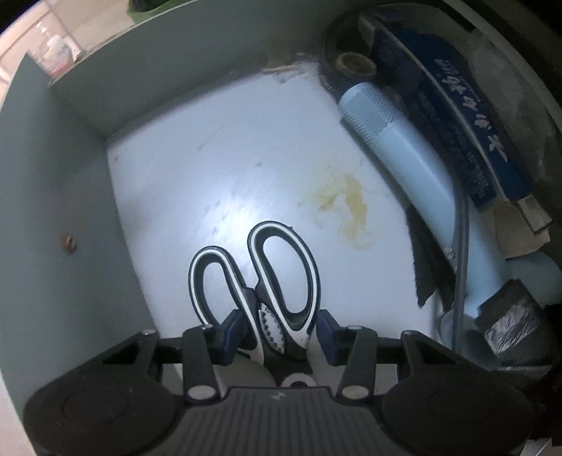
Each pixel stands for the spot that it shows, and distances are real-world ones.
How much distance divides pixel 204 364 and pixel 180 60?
0.704ft

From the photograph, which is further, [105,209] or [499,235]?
[105,209]

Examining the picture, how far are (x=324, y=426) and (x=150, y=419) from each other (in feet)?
0.124

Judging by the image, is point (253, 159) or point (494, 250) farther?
point (253, 159)

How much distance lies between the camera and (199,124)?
20.4cm

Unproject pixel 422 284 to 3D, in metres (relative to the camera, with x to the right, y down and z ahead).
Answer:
(0.108, 0.022, 0.176)

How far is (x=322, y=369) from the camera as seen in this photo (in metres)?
0.169

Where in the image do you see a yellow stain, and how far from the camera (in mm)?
[351, 206], 189 mm

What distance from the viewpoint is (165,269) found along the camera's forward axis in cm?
18.6

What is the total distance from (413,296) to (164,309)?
0.188m

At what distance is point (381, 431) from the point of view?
0.043m

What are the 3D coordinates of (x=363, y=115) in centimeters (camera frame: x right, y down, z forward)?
(6.1, -10.2, 16.5)

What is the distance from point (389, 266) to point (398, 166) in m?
0.073

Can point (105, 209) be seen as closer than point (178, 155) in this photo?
Yes

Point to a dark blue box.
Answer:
(470, 129)

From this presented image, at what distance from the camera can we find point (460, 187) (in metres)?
0.140

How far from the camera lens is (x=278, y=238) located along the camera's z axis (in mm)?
184

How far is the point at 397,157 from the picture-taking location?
158 millimetres

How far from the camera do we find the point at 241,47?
6.61 inches
